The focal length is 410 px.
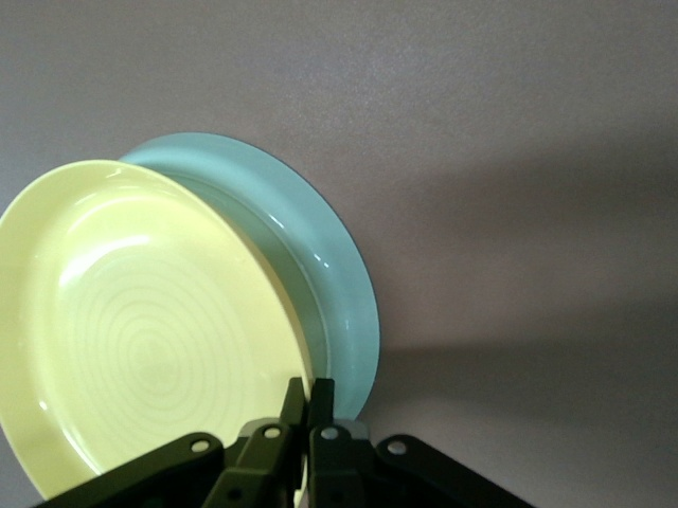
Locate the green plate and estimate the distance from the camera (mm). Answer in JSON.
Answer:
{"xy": [319, 255], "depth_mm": 181}

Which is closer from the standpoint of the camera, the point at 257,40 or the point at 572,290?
the point at 572,290

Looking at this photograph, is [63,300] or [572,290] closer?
[572,290]

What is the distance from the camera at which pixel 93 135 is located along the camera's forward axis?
0.705 feet

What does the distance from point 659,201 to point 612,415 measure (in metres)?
0.09

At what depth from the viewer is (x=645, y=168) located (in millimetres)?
134

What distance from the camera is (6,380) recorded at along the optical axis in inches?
8.30

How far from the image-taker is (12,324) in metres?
0.21

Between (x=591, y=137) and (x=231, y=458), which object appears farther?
(x=591, y=137)

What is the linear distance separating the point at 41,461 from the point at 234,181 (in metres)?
0.18

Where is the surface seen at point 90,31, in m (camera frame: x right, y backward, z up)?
(-0.124, -0.200, 0.111)

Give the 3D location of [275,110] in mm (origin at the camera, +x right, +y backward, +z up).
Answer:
(-28, -177, 63)

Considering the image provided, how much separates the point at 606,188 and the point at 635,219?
1.5 cm

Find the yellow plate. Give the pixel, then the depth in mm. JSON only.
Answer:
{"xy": [139, 329], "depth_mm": 198}

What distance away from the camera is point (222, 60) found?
0.18m

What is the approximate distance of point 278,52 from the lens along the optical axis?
170 mm

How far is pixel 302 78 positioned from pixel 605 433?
18.9 centimetres

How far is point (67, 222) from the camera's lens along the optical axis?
196 mm

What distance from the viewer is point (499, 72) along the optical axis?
5.55 inches
